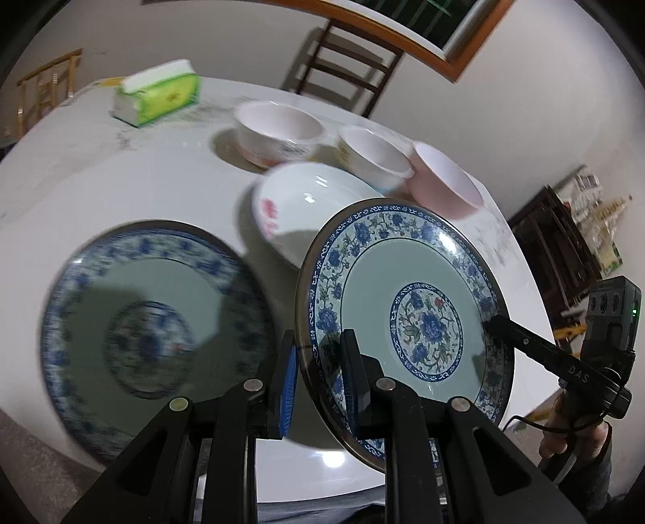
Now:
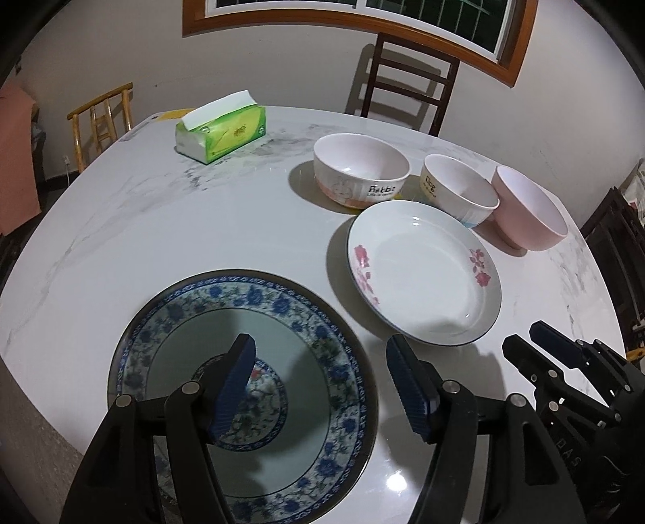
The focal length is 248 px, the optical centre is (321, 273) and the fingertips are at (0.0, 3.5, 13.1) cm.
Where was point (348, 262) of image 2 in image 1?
[254, 211]
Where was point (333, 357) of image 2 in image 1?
[240, 302]
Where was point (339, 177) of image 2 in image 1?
[254, 138]
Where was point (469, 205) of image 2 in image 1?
[379, 170]
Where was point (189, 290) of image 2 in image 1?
[108, 239]
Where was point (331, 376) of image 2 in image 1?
[238, 320]
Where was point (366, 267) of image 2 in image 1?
[272, 218]
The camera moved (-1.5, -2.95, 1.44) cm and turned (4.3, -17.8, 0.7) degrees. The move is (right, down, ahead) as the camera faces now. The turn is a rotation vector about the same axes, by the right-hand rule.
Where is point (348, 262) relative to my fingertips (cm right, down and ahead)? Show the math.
Match in image 1: (254, 211)
Lens distortion: too large to triangulate
Estimated depth: about 20.4 cm
Right of the camera = (x - centre x) * depth / focal length = (348 - 321) * 20.4 / 248 = 2.2 cm
Down from the camera = (y - centre y) * depth / focal length = (262 - 273) * 20.4 / 248 = -0.9 cm
From the fingertips = (right, down, depth) - fingertips = (2.2, -0.9, 20.4) - (0.0, 3.5, 13.1) = (2.2, -4.4, 7.3) cm
Would the fingertips close on that exact spot? no
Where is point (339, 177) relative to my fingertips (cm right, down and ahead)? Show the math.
Match in image 1: (254, 138)
Lens distortion: too large to triangulate
Estimated depth: about 23.4 cm
Right of the camera: about 1.8 cm
Down from the camera: about -9.6 cm
From the fingertips = (right, down, depth) - fingertips = (1.8, -9.6, 23.4) - (0.0, 3.5, 13.1) = (1.8, -13.1, 10.3) cm
Would the fingertips close on that exact spot? no
